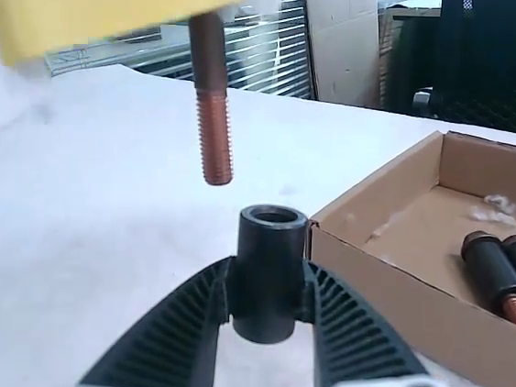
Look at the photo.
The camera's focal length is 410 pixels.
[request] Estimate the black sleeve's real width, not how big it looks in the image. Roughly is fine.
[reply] 22 mm.
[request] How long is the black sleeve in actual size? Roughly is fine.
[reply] 42 mm.
